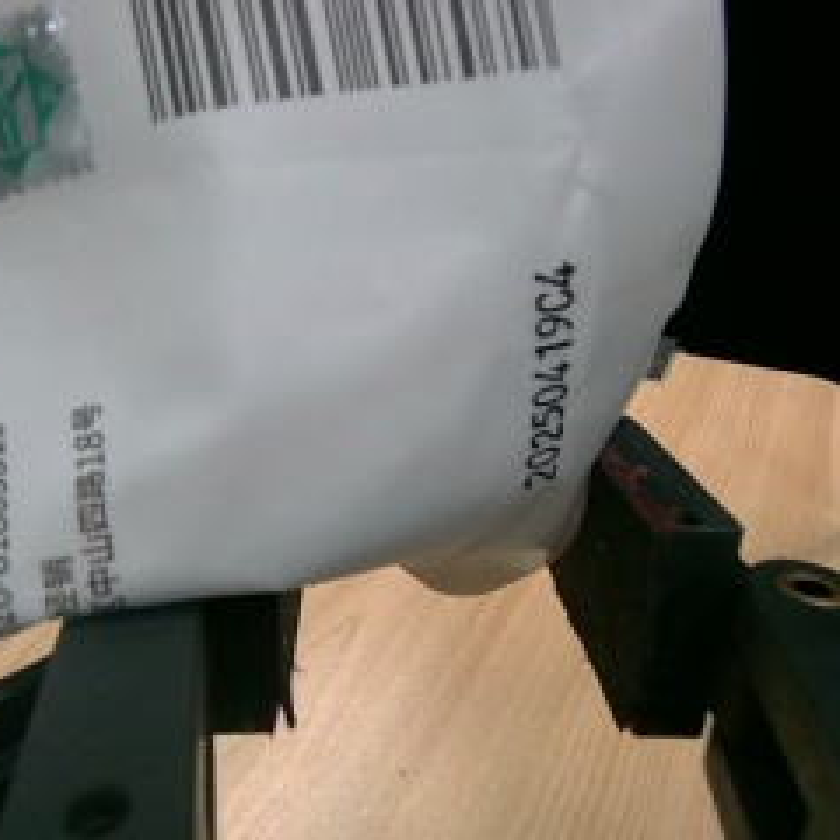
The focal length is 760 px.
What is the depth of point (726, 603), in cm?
7.2
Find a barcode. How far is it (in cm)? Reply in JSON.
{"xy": [274, 71], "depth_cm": 5.9}
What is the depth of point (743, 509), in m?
0.275
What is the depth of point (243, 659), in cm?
7.1
